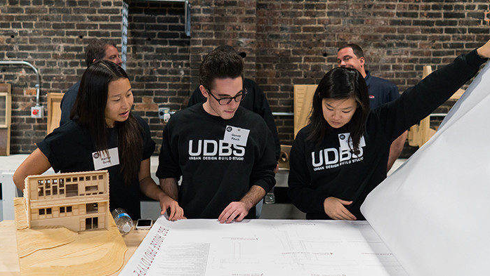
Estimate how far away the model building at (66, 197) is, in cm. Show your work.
Opposite edges: (24, 199), (109, 199)
Real size ≈ 26.2 cm
Apparent size = 109 - 24 = 85 px
Focal length ≈ 380 px
Depth = focal length · real size / apparent size = 380 · 26.2 / 85 = 117.1 cm
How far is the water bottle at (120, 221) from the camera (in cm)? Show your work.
Opposite edges: (115, 208), (129, 233)
Real size ≈ 9.9 cm
Apparent size = √((129 - 115)² + (233 - 208)²) = 29 px
Depth = focal length · real size / apparent size = 380 · 9.9 / 29 = 129.7 cm
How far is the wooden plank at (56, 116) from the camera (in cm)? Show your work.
Opposite edges: (50, 92), (49, 133)
Real size ≈ 38.6 cm
Apparent size = √((50 - 49)² + (133 - 92)²) = 41 px
Depth = focal length · real size / apparent size = 380 · 38.6 / 41 = 357.8 cm
